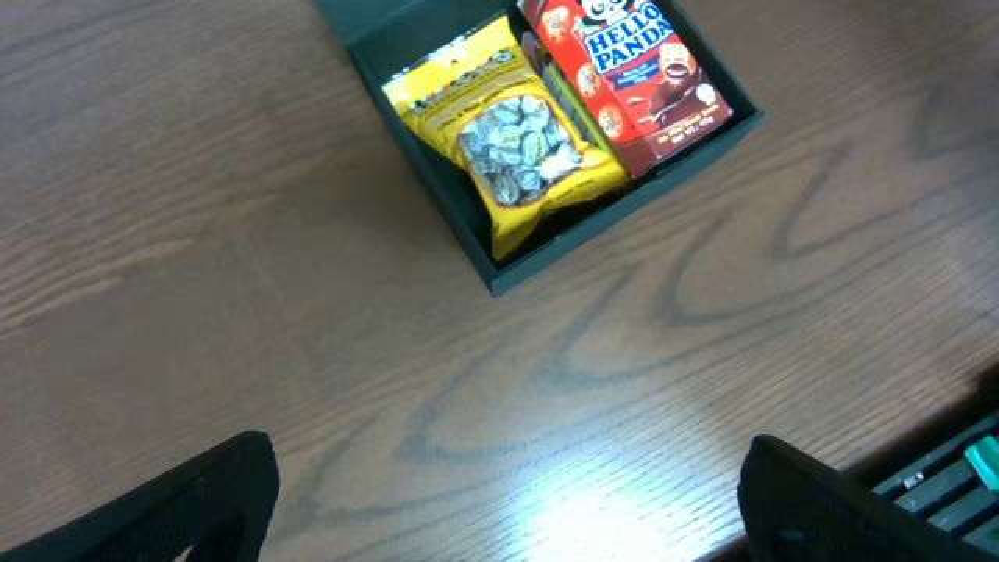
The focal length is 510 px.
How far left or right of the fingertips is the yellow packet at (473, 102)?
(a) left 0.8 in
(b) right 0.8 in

a

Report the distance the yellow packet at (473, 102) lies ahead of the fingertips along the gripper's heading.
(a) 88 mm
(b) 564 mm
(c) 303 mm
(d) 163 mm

c

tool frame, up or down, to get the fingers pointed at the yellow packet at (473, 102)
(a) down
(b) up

b

